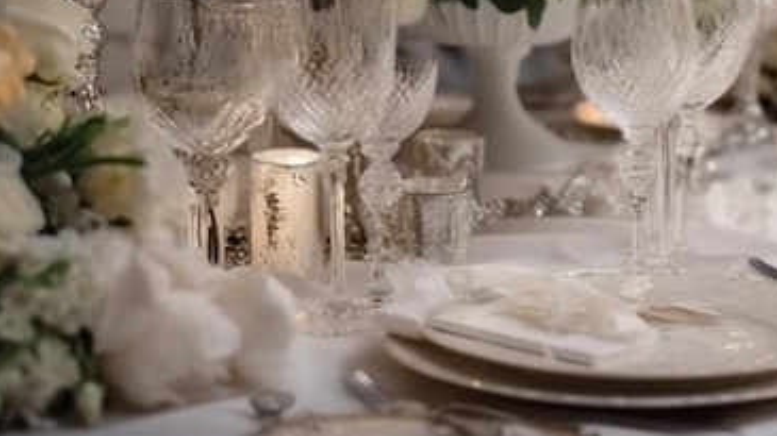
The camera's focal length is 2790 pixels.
Determine the length of the folded white napkin located at x=518, y=311. [m] Number only.
=> 0.16
What's the straight distance from the crystal wine glass located at x=339, y=86 over to the folded white napkin located at x=518, y=311? [m] Number only.
=> 0.19
